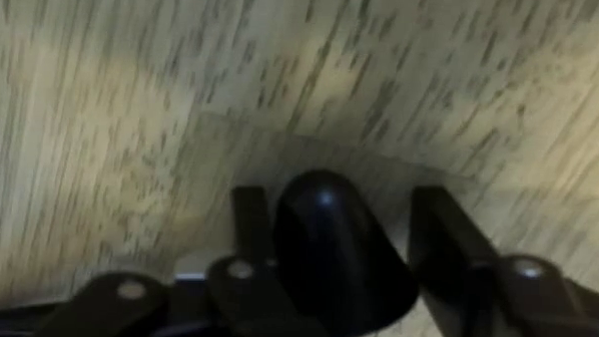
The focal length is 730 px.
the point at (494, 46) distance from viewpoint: 14.9 cm
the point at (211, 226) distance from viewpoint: 17.3 cm
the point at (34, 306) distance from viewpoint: 18.5 cm
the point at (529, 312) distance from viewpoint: 11.5 cm
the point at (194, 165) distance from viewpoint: 16.1 cm
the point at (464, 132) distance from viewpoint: 16.2 cm
